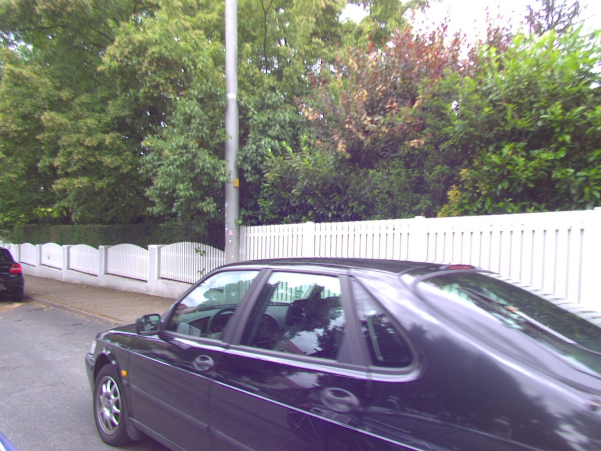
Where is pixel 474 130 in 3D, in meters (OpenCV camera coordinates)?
(2.20, -1.17, 5.15)

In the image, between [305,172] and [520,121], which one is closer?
[520,121]

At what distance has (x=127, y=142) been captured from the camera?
11406mm

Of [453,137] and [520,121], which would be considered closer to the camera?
[520,121]

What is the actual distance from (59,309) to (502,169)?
32.4 ft

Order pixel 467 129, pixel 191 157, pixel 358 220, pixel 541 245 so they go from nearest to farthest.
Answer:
1. pixel 541 245
2. pixel 467 129
3. pixel 358 220
4. pixel 191 157

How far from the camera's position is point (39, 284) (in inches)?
621

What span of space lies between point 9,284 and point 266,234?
25.7 feet

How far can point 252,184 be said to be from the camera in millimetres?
8486

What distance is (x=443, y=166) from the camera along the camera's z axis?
18.2ft

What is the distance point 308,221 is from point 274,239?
729 millimetres

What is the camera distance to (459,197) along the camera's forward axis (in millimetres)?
5559

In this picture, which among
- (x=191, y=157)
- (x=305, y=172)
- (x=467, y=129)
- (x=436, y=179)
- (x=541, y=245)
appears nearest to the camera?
(x=541, y=245)

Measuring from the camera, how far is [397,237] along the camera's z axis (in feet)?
19.5

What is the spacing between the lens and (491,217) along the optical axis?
195 inches

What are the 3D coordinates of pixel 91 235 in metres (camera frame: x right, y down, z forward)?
(-7.49, 0.36, 15.73)

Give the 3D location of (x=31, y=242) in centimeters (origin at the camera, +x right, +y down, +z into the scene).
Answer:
(-1295, 79, 2138)

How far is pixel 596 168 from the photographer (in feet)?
14.4

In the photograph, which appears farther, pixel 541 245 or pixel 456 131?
pixel 456 131

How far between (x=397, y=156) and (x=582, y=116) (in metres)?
2.30

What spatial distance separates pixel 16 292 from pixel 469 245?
1173 cm

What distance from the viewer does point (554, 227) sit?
444cm

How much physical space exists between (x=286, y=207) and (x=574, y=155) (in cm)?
475
